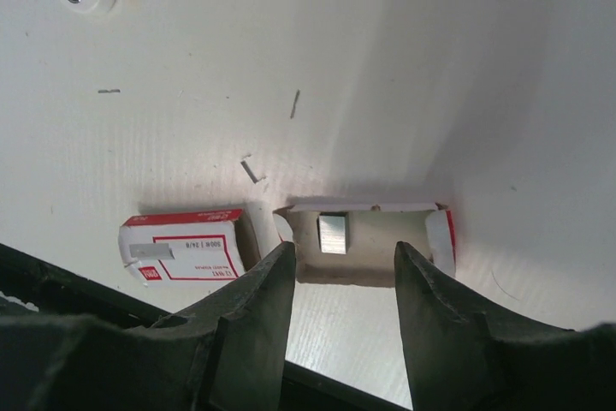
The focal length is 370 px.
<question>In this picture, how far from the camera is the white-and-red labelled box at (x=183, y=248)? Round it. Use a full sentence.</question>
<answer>Relative to the camera, the white-and-red labelled box at (x=183, y=248) sits at a depth of 18 centimeters.</answer>
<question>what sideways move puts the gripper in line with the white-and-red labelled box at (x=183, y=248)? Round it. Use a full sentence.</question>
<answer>The TCP must translate sideways to align with the white-and-red labelled box at (x=183, y=248), by 8 centimeters left.</answer>
